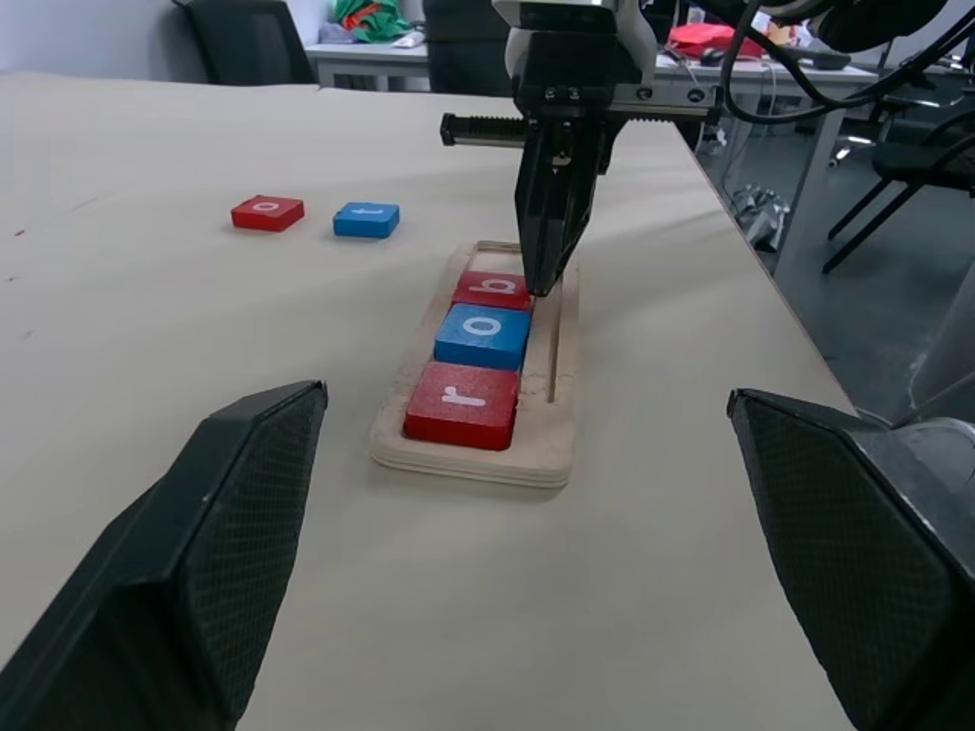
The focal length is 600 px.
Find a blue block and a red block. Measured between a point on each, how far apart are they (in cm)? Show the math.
Blue block: pixel (479, 335), depth ≈ 20.6 cm
Red block: pixel (462, 404), depth ≈ 17.3 cm
Gap in the image plane ≈ 2.2 cm
Depth gap = 20.6 − 17.3 = 3.3 cm
Straight-line distance = √(gap in the image plane² + depth gap²) = √(2.2² + 3.3²) = 4.0 cm
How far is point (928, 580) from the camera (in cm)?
5.8
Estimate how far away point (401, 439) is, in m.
0.167
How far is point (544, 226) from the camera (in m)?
0.226
